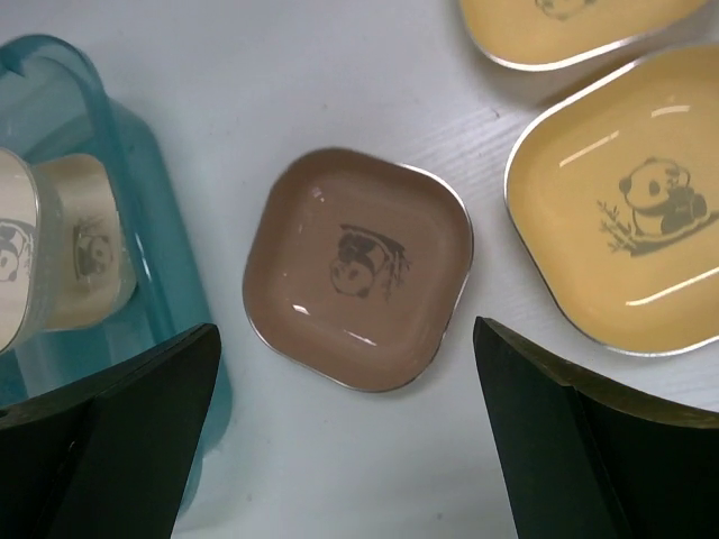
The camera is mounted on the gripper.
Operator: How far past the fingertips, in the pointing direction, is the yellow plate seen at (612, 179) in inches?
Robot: About 5.0 inches
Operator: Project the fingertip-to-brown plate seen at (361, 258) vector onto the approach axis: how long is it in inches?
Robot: About 5.0 inches
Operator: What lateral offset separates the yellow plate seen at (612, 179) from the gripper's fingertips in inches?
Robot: Right: 6.1 inches
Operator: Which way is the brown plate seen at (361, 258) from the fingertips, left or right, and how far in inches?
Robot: Right: 0.2 inches
